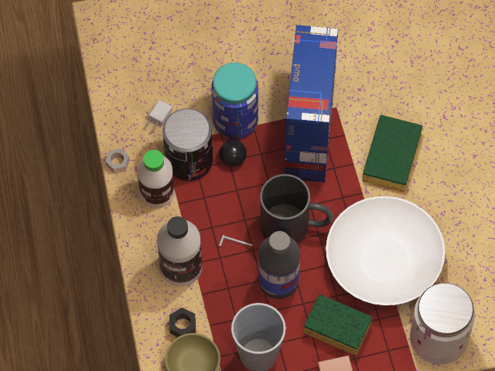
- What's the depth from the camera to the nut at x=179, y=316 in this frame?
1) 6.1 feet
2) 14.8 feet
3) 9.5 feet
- 3
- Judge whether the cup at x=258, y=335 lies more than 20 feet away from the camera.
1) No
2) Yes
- 1
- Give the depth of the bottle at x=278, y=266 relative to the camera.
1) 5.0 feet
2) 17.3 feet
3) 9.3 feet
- 3
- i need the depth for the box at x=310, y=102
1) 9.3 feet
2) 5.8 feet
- 1
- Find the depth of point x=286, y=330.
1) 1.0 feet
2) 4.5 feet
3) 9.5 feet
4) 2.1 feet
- 3
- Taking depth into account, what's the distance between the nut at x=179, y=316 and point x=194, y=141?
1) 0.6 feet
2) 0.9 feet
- 2
